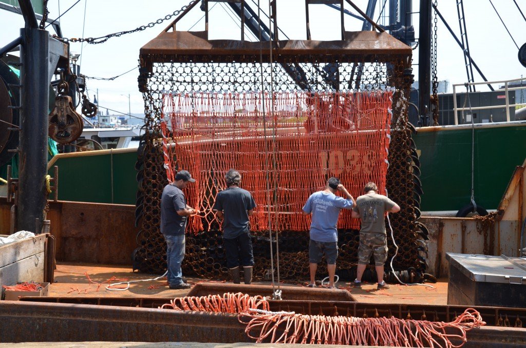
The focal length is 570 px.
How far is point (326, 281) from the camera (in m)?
9.191
